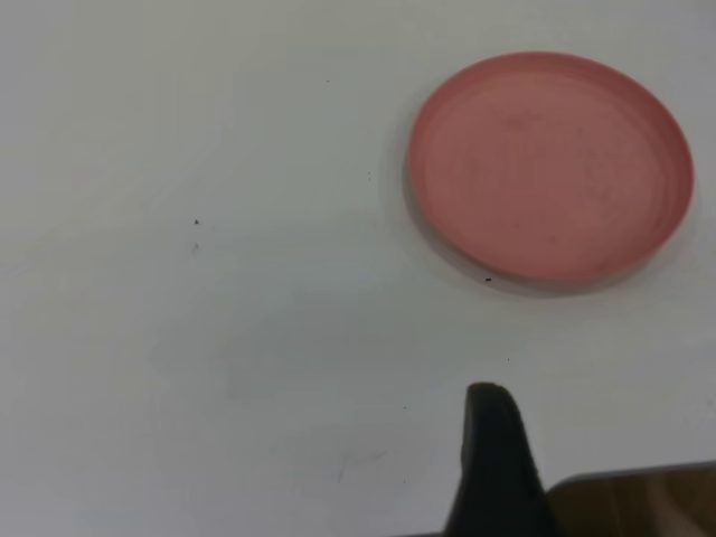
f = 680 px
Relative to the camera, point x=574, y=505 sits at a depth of 40 cm.
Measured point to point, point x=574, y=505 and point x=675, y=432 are 8 cm apart.
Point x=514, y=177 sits 50 cm from the camera.
